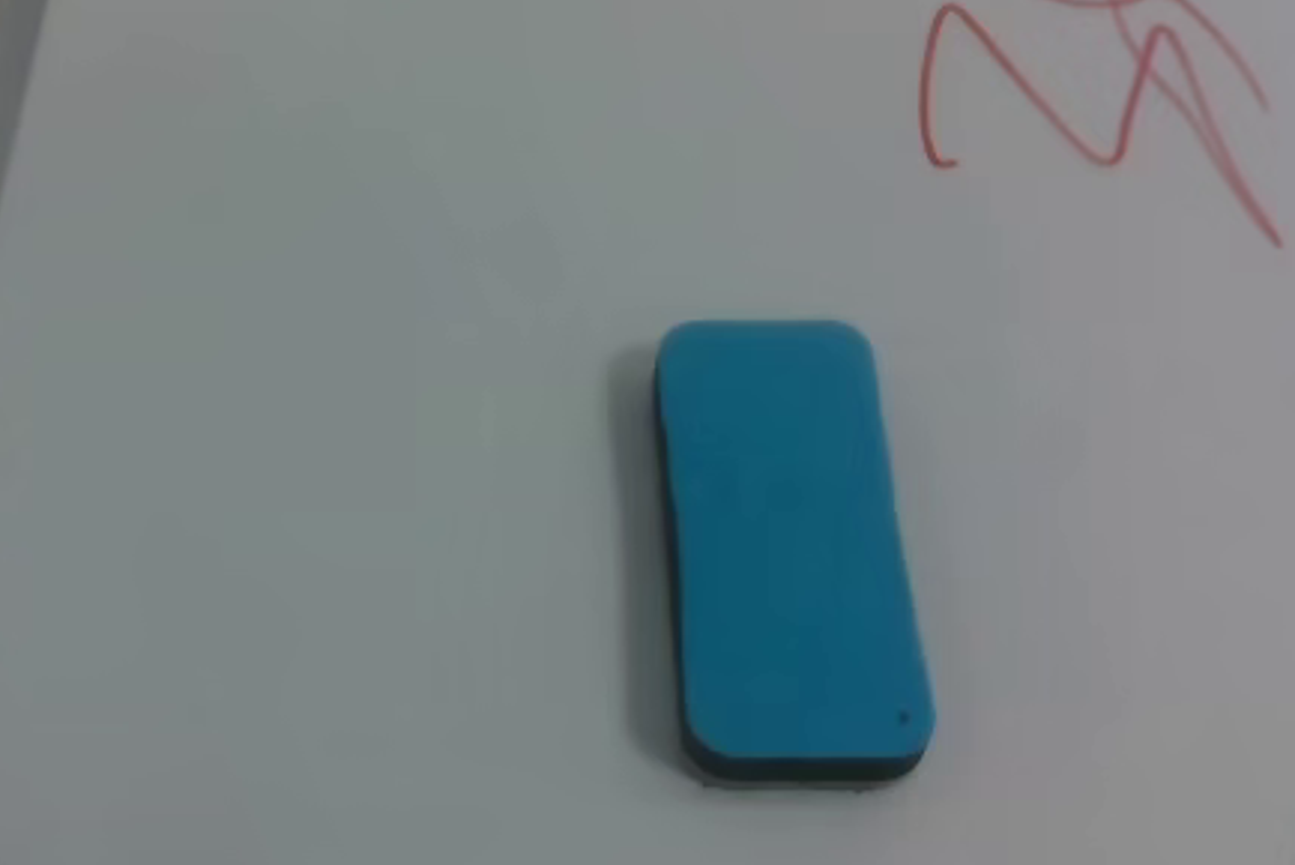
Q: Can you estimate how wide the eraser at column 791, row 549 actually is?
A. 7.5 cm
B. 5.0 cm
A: B
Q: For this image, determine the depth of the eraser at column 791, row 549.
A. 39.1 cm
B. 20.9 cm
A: A
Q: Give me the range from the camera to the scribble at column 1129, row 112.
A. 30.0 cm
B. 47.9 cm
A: B
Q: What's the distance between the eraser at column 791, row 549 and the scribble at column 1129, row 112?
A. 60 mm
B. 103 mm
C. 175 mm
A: C
